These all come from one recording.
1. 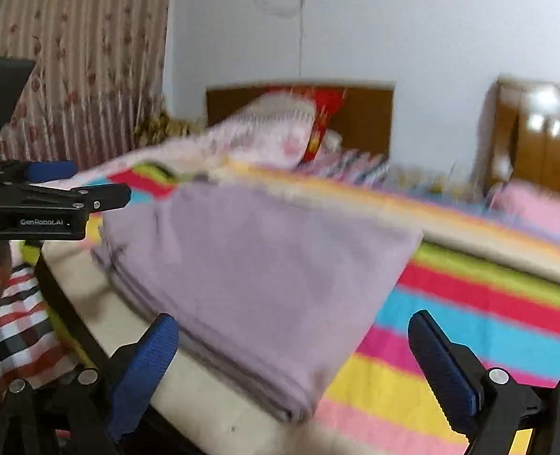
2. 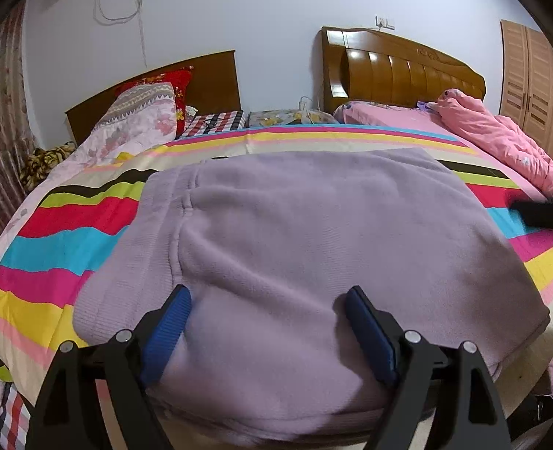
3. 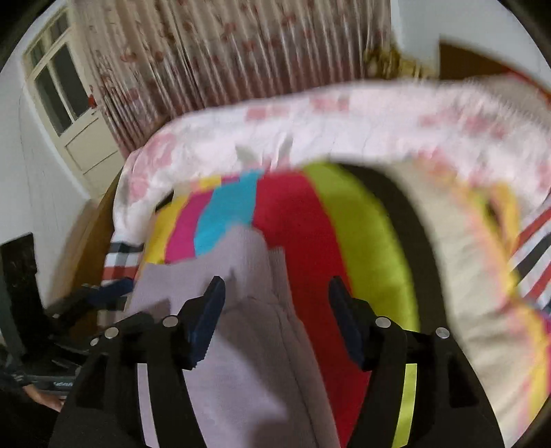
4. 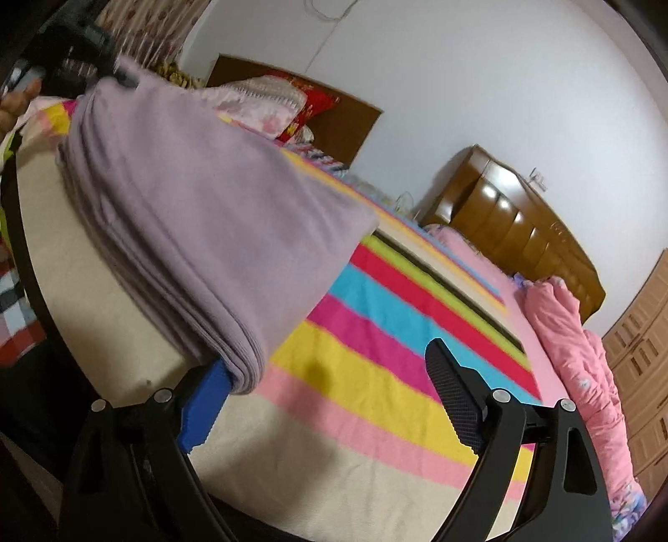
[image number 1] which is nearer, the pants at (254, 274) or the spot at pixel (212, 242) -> pants at (254, 274)
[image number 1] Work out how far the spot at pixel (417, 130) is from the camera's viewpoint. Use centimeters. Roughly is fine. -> 152
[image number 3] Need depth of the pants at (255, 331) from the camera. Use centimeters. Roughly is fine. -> 13
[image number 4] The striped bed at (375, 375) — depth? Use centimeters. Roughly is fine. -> 16
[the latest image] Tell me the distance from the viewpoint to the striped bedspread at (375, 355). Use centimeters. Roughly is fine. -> 17
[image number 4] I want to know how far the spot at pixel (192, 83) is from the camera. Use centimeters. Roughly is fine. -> 138
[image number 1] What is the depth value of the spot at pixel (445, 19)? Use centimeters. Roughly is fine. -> 115
